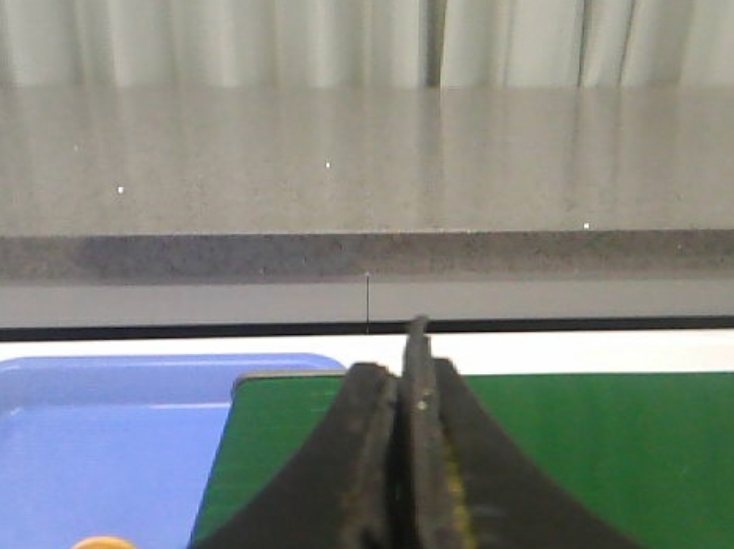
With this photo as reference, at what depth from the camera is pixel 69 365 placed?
1.827 ft

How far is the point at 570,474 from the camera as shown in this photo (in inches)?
15.04

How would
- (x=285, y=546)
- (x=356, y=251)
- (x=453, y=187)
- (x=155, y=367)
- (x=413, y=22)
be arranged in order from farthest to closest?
(x=413, y=22)
(x=453, y=187)
(x=356, y=251)
(x=155, y=367)
(x=285, y=546)

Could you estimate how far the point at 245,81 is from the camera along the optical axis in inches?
45.41

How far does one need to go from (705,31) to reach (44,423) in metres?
1.04

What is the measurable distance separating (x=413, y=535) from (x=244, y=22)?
1117 millimetres

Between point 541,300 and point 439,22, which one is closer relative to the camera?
point 541,300

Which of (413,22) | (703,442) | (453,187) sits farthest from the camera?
(413,22)

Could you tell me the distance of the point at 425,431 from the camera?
9.3cm

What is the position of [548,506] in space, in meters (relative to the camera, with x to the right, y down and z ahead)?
(0.018, 0.023, 0.076)

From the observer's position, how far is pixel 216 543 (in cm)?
7.2

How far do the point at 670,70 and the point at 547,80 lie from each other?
19.1 cm

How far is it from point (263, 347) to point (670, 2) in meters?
0.84

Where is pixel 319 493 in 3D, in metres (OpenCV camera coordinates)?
(-0.005, 0.022, 0.080)

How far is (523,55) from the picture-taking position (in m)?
1.13

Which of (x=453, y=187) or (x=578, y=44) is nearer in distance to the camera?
(x=453, y=187)

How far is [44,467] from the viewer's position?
1.657 ft

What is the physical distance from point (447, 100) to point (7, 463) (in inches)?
31.35

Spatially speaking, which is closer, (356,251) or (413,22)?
(356,251)

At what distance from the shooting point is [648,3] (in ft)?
3.60

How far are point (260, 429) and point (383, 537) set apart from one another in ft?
1.14

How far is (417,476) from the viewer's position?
8.8cm

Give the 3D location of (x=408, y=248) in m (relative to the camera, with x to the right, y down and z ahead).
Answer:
(0.034, -0.021, 0.619)
